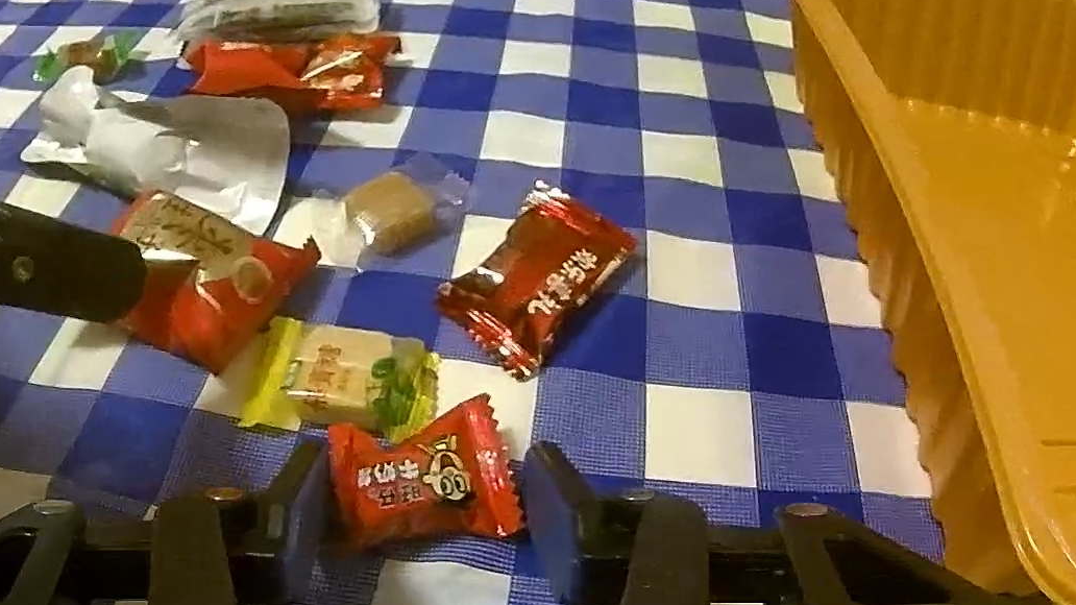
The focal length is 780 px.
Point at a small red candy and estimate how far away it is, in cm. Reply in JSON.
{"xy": [338, 71], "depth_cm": 27.0}
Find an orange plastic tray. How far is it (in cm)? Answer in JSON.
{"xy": [1056, 208], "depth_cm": 23.4}
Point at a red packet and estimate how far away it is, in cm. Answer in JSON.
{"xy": [559, 250], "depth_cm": 20.4}
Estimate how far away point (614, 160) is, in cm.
25.4
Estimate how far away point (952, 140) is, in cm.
26.2
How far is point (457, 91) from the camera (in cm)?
28.5
